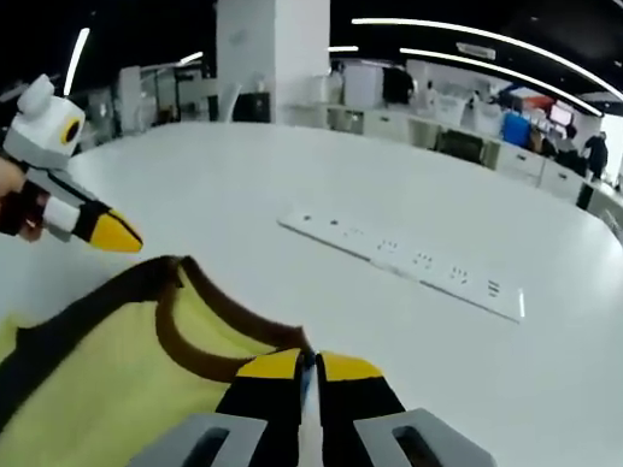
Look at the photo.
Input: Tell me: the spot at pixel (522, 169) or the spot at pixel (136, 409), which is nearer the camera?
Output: the spot at pixel (136, 409)
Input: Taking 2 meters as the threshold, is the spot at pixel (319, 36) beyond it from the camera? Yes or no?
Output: yes
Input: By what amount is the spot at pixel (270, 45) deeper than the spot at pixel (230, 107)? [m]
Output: approx. 0.92 meters
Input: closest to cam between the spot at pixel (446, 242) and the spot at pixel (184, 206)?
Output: the spot at pixel (446, 242)
